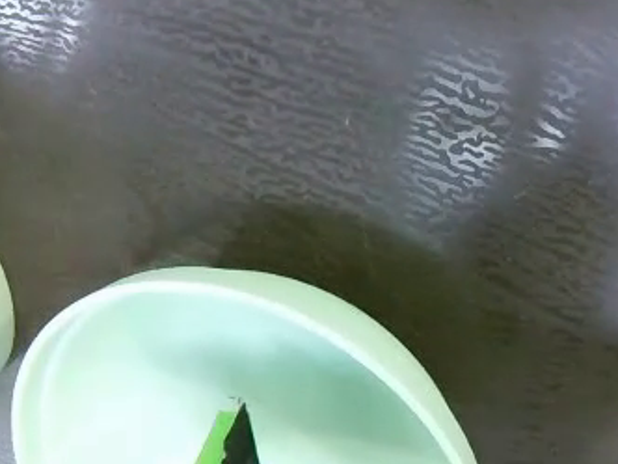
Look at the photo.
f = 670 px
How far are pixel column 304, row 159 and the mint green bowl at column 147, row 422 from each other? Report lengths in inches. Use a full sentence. Pixel column 304, row 159 and the mint green bowl at column 147, row 422 are 3.0 in apart.
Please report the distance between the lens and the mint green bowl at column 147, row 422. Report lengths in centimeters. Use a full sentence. The mint green bowl at column 147, row 422 has a depth from the camera of 16.6 cm.
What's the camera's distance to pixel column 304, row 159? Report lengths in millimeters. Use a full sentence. The distance between the lens and pixel column 304, row 159 is 168 mm.
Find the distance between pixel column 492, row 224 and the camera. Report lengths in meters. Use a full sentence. From the viewpoint of this photo, pixel column 492, row 224 is 0.158 m away.
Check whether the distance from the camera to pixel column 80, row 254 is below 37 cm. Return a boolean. True
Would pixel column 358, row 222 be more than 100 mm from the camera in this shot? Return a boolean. True
